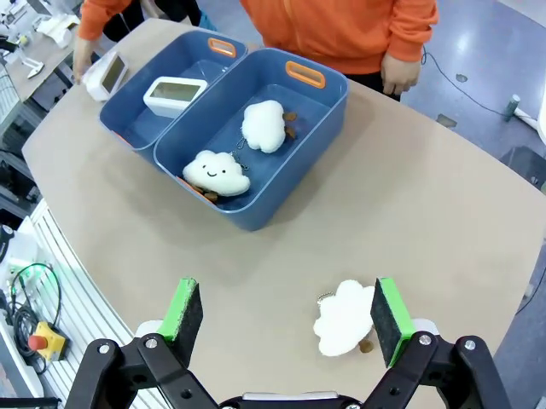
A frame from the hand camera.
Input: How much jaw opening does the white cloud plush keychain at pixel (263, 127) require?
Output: 7.1 centimetres
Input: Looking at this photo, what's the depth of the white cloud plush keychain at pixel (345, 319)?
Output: 36.0 centimetres
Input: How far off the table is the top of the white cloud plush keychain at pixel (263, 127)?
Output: 5.8 centimetres
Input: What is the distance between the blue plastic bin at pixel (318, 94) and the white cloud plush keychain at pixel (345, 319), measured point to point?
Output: 36.9 centimetres
